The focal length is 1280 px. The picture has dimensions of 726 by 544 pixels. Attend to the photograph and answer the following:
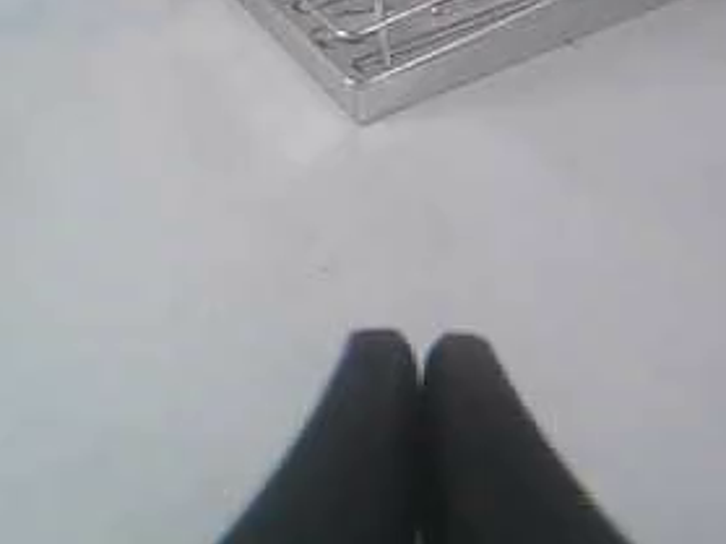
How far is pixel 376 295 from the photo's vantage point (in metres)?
0.369

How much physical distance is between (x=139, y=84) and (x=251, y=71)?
3.9 centimetres

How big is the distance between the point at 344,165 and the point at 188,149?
53mm

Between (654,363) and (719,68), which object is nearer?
(654,363)

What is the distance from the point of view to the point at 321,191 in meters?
0.403

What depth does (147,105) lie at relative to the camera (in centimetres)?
44.1

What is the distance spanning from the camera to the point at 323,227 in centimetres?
39.1

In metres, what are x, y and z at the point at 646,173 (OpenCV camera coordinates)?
(0.089, -0.031, 0.399)

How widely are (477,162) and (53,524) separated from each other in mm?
169

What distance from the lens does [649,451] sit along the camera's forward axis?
12.75 inches

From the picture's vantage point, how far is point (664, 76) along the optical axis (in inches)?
17.11

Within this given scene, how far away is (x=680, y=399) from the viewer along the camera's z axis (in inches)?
13.19

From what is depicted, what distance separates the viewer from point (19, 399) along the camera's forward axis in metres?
0.350

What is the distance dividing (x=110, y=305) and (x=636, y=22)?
217mm

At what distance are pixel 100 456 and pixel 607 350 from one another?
0.134 m

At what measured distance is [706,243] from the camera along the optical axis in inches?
14.75

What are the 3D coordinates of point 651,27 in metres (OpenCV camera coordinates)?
(0.105, -0.088, 0.457)

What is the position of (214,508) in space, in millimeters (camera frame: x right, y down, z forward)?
(-35, 55, 321)

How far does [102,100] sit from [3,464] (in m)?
0.154
